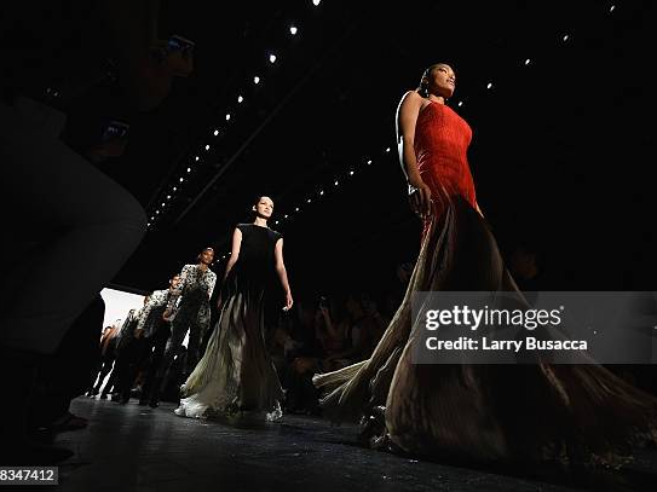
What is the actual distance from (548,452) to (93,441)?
1.71 m

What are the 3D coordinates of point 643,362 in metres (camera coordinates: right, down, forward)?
(2.91, 1.08, 3.94)

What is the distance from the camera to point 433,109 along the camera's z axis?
2272 millimetres

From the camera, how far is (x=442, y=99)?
96.8 inches

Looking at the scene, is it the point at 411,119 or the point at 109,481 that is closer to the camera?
the point at 109,481

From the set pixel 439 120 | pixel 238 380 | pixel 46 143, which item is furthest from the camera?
pixel 238 380

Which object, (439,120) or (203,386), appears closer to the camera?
(439,120)

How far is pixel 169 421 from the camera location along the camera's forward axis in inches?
115

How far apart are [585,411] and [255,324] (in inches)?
113

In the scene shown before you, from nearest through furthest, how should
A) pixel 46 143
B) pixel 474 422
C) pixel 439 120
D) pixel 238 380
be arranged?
1. pixel 46 143
2. pixel 474 422
3. pixel 439 120
4. pixel 238 380

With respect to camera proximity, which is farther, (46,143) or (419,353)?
(419,353)

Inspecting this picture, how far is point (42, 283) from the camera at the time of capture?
962mm

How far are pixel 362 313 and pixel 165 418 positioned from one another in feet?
11.4

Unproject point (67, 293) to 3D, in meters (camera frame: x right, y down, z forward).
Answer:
(-0.58, 0.10, 0.99)

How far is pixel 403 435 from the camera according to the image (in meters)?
1.69

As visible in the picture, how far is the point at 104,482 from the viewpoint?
107 cm

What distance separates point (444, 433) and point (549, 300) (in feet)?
9.07

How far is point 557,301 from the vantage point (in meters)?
4.13

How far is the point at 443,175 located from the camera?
7.09ft

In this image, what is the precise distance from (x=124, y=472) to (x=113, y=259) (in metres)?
0.59

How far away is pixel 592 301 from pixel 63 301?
4.77 meters

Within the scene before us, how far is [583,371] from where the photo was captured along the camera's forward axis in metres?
1.68

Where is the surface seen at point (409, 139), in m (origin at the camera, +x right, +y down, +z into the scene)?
(0.41, -0.54, 2.18)
